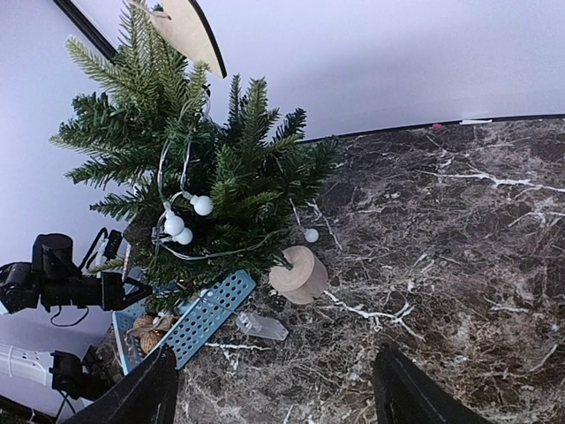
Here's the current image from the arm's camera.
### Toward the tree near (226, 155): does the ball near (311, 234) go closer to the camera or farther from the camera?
closer

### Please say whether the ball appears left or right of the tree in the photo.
right

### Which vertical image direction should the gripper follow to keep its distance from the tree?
down

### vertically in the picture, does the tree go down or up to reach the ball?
down

